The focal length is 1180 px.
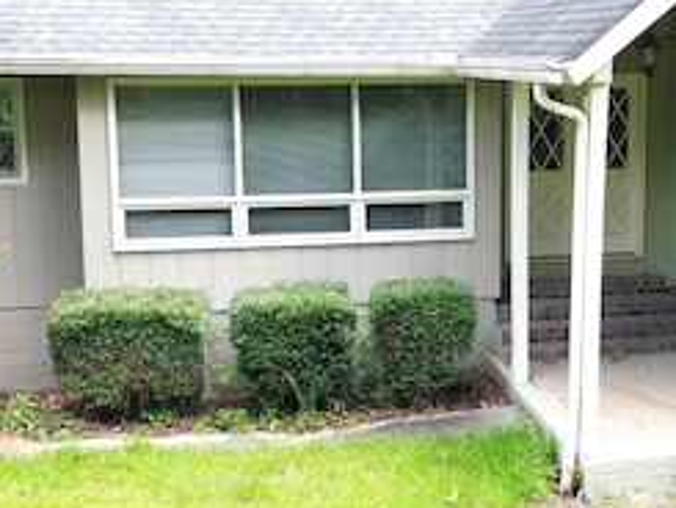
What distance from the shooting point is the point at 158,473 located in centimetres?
773

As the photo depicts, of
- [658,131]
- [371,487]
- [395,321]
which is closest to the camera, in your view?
[371,487]

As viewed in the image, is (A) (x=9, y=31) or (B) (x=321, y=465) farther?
(A) (x=9, y=31)

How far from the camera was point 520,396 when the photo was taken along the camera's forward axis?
8.85 m

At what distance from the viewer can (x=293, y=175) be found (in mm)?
9753

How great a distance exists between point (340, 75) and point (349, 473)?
337 centimetres

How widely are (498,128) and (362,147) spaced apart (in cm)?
116

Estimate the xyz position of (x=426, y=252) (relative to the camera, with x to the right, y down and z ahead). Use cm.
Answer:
(75, -1, 991)

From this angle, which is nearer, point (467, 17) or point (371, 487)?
point (371, 487)

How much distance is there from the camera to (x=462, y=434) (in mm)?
8356

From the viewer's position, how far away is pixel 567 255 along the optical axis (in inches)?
428

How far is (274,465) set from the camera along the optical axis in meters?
7.92

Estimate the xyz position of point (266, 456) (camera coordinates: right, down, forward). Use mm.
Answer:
(-472, 1366, 8037)

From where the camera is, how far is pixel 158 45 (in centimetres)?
936

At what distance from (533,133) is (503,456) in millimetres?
3894

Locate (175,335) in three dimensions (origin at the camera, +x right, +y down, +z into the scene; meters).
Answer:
(-1.17, 0.59, 8.73)

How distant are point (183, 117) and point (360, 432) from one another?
2.95 meters

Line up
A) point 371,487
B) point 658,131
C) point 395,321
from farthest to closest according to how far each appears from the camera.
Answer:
point 658,131 → point 395,321 → point 371,487

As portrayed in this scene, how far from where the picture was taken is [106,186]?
946 centimetres

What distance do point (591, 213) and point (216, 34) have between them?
3822 millimetres

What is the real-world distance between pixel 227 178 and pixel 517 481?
3654mm

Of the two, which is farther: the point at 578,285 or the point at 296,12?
the point at 296,12

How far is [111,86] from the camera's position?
370 inches
